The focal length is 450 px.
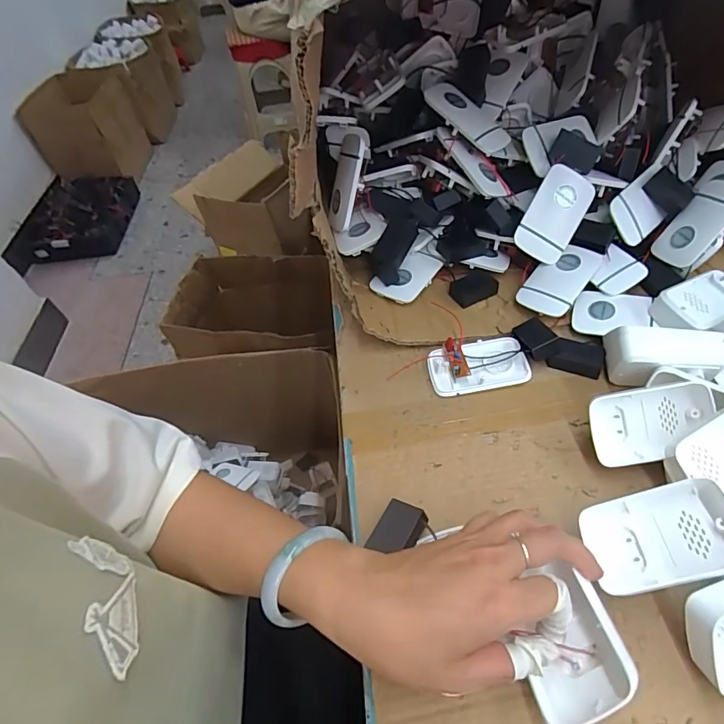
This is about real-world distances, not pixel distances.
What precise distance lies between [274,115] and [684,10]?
2180 millimetres

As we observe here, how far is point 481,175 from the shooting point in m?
0.453

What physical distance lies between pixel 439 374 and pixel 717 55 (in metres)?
0.506

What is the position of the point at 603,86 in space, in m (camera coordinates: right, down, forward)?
(0.304, -0.343, 0.515)

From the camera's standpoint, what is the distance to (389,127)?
0.549 metres

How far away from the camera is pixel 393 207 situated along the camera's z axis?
1.601ft

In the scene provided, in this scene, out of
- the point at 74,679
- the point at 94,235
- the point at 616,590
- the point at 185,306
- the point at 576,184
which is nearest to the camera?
the point at 74,679

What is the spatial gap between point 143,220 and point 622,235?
6.856ft

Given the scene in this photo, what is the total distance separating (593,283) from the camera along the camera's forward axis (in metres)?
0.454

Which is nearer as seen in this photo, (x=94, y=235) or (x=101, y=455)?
(x=101, y=455)

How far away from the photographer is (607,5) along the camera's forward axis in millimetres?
567

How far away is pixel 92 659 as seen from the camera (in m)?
0.220

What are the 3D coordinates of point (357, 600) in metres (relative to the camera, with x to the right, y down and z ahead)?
(0.001, 0.131, 0.256)

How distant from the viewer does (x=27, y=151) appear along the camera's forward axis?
2.243 m

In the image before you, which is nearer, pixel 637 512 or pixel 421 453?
pixel 637 512

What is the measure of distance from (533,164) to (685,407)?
0.295 meters

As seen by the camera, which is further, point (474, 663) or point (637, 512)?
point (637, 512)

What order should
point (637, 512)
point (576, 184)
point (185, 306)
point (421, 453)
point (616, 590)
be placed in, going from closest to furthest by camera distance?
point (616, 590) < point (637, 512) < point (421, 453) < point (576, 184) < point (185, 306)

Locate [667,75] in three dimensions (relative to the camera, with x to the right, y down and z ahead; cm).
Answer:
(39.8, -37.2, 52.2)

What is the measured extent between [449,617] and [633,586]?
14.0 centimetres

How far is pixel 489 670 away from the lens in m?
0.245

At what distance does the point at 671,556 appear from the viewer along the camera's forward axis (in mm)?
282

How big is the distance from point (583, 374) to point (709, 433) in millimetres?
119
